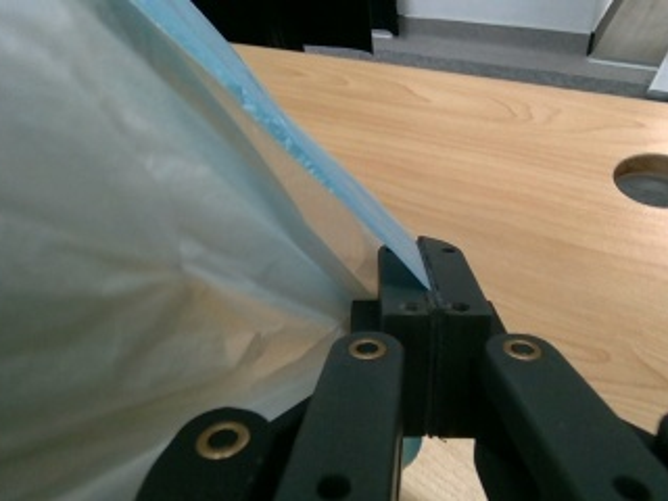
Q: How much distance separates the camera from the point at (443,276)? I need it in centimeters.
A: approximately 9.2 centimetres
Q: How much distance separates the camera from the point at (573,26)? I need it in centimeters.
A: approximately 147.1 centimetres
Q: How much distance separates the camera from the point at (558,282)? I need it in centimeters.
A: approximately 22.3 centimetres
